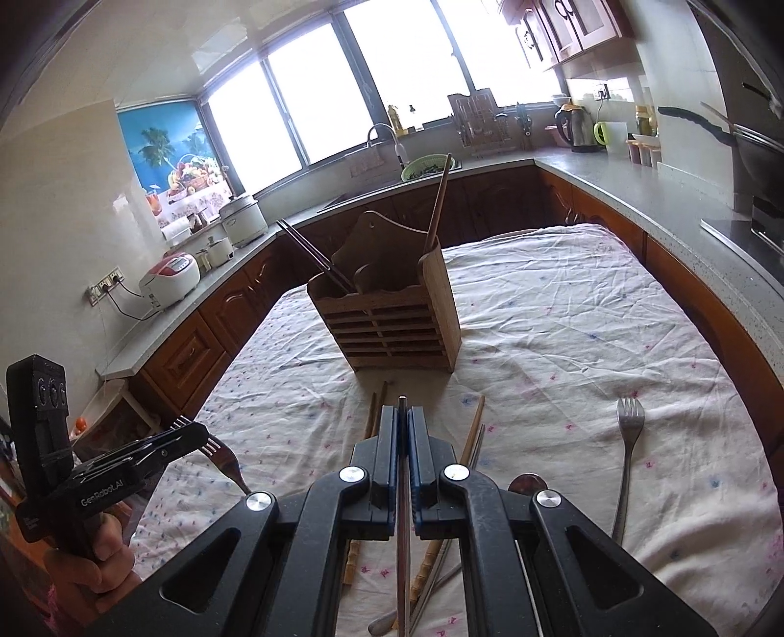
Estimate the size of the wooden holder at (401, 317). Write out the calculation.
Actual size ~ 17.9 cm
Edge pixels: (383, 367), (385, 218)
Size in pixels = sqrt((385 - 383)**2 + (367 - 218)**2) = 149 px
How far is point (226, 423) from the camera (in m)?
0.398
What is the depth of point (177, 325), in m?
0.932
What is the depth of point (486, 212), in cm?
129.5
